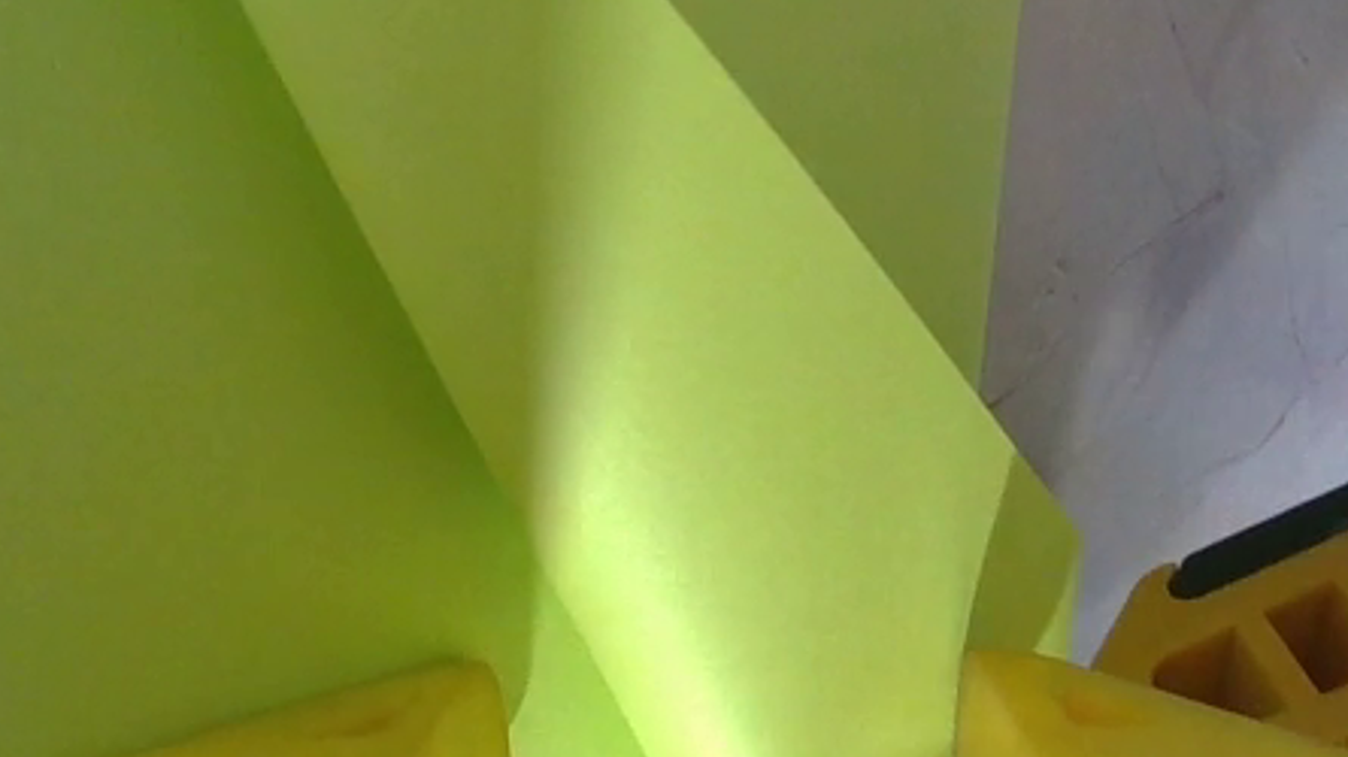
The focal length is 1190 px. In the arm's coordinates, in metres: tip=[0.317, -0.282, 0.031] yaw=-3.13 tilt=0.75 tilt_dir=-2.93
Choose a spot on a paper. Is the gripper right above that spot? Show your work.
Paper: pixel (131, 325)
Spot straight below the gripper: (719, 717)
Error right in the image ≈ -0.035 m
Error up in the image ≈ 0.039 m
Image right, in the arm's axes = (cos(yaw), sin(yaw)) = (cos(-3.13), sin(-3.13)) = (-1.000, -0.012)
Image up, in the arm's axes = (-sin(yaw), cos(yaw)) = (0.012, -1.000)
Move = error right × image right + error up × image up = -0.035 × (-1.000, -0.012) + 0.039 × (0.012, -1.000) = (0.035, -0.039) m
Goal = tip + move = (0.317, -0.282) + (0.035, -0.039) = (0.352, -0.321) m
Distance to move = √(0.035² + (-0.039)²) = 0.052 m
Lined up (within 0.02 m)? 0.052 ≥ 0.02, so no
